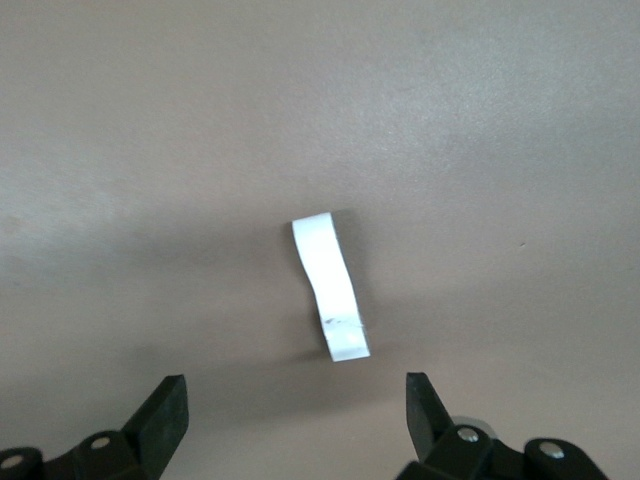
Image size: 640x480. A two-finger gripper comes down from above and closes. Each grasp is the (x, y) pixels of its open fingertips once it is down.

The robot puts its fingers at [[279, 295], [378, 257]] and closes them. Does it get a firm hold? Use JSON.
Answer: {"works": true}

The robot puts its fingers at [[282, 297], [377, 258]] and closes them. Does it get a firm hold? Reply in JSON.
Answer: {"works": true}

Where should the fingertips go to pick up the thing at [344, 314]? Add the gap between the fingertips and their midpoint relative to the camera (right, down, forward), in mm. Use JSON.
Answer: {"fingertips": [[293, 298], [372, 275]], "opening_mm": 40, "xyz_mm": [5, 22, 190]}

